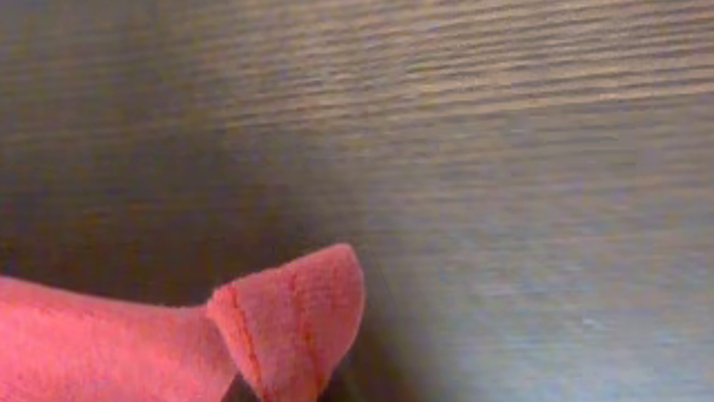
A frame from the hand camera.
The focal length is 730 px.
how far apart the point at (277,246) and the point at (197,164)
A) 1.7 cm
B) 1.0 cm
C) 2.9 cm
C)
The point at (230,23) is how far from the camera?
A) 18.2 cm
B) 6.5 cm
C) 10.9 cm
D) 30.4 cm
A)
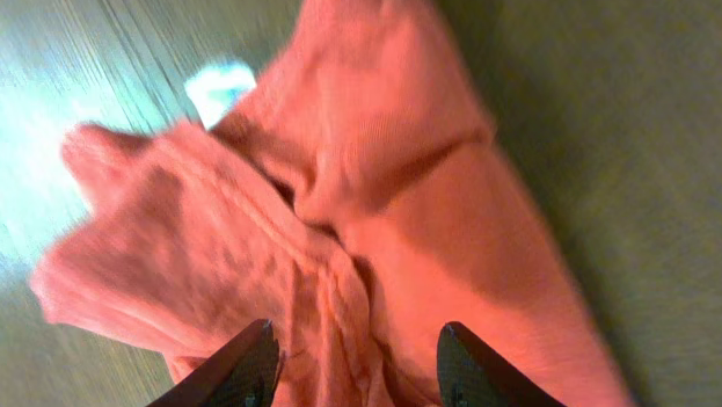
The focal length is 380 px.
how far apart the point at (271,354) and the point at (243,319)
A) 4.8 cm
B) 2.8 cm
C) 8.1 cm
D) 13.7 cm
A)
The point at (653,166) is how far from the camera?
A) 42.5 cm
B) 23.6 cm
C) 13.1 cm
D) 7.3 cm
C)
